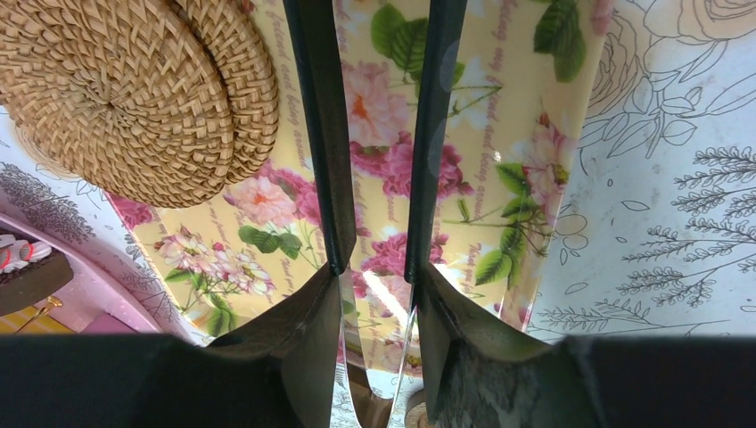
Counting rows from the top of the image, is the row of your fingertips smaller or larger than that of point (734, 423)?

smaller

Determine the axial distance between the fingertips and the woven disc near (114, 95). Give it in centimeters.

5.0 centimetres

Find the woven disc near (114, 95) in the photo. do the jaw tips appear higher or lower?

lower

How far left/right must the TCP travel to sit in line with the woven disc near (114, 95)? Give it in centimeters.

10.3 centimetres to the left

